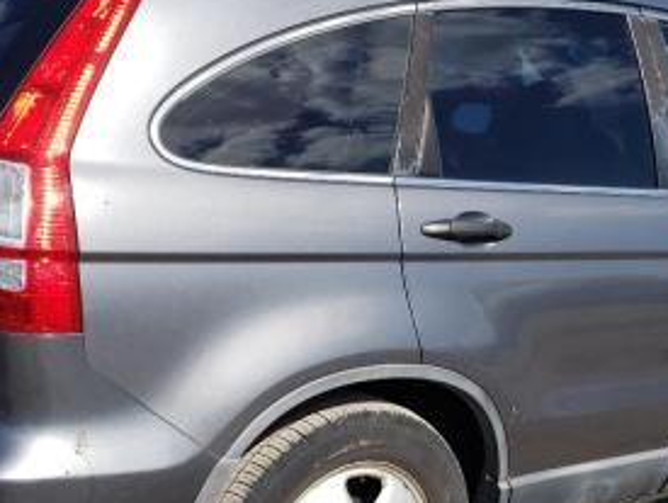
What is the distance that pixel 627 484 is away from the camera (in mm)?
3627

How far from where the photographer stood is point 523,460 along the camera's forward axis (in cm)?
334

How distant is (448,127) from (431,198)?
208 millimetres

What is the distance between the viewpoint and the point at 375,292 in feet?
9.68

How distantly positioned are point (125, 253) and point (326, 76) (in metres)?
0.69

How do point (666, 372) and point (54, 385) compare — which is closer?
point (54, 385)

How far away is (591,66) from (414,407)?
3.55 ft

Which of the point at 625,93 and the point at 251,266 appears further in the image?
the point at 625,93

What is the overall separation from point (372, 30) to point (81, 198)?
888mm

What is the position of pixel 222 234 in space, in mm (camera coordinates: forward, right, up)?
(2731, -236, 35)

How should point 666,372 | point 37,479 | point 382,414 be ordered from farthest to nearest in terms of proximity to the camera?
1. point 666,372
2. point 382,414
3. point 37,479

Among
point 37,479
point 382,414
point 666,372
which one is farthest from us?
point 666,372

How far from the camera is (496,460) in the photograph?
3.30 meters

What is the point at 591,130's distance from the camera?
3.50 meters

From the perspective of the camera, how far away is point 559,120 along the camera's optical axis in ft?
11.3

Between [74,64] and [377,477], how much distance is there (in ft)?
3.96

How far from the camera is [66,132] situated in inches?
103

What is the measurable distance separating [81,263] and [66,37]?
493 mm

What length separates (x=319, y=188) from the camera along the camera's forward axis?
9.53 feet

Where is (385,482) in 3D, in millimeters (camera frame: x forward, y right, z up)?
(3112, 125, -566)

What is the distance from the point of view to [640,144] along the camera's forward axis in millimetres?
3596

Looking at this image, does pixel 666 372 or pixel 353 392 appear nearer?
pixel 353 392

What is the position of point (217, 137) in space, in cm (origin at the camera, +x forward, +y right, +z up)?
(279, -25, 24)
